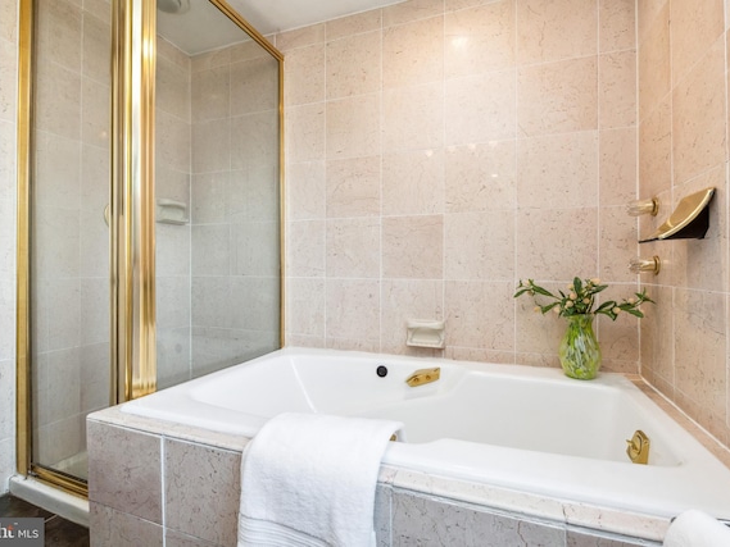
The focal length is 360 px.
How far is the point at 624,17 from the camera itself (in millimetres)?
1343

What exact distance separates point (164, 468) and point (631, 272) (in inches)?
63.8

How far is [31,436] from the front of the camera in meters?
1.42

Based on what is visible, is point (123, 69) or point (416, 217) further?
point (416, 217)

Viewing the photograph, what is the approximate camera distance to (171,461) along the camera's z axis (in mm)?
869

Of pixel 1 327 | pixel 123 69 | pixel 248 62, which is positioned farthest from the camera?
pixel 248 62

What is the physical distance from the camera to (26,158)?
4.64 feet

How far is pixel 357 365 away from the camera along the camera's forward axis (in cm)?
159

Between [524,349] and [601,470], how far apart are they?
0.84 meters

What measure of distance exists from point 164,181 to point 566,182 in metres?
1.47

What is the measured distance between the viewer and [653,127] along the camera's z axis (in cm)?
120

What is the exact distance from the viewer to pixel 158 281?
1194mm

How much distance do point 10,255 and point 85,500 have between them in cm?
96

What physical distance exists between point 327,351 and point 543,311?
3.15 ft

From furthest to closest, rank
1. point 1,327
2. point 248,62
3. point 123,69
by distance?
point 248,62, point 1,327, point 123,69

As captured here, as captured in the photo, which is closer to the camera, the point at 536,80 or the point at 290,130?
the point at 536,80

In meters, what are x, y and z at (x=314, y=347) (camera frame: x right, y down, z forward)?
(-0.25, 0.37, 1.81)

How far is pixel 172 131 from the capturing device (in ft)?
4.14

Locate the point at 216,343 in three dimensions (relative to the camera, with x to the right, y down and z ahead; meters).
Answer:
(-0.60, 0.29, 1.46)

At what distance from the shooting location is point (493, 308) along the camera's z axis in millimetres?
1508

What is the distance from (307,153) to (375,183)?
406mm

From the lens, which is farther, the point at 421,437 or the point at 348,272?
the point at 348,272

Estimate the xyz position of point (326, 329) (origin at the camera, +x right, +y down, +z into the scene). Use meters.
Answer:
(-0.19, 0.28, 1.79)
